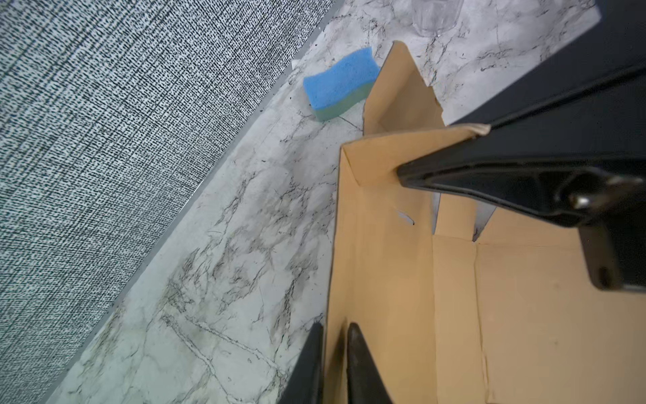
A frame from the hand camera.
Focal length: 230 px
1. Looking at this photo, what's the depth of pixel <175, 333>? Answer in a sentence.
Pixel <175, 333> sits 326 mm from the camera.
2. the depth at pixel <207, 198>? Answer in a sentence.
The z-distance from the camera to pixel <207, 198> is 376 mm.
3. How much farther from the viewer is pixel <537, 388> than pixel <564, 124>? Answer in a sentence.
In this image, pixel <537, 388> is behind pixel <564, 124> by roughly 108 mm.
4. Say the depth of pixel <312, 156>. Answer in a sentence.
The distance between the lens and pixel <312, 156> is 342 mm.
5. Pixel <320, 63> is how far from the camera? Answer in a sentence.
In camera coordinates, pixel <320, 63> has a depth of 386 mm.
